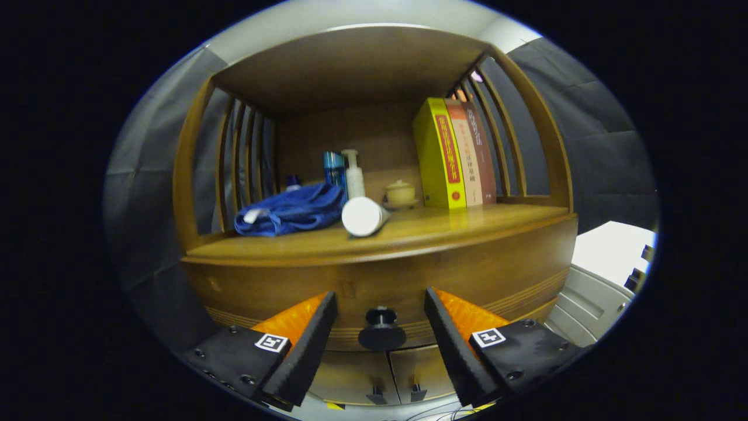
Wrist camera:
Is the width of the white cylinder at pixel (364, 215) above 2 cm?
Yes.
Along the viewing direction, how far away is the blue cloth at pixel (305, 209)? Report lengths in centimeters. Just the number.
27.6
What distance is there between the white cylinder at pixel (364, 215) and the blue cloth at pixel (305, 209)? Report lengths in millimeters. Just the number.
128
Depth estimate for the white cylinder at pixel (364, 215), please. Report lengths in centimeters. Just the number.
19.3
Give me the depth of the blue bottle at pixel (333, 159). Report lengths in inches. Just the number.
17.6
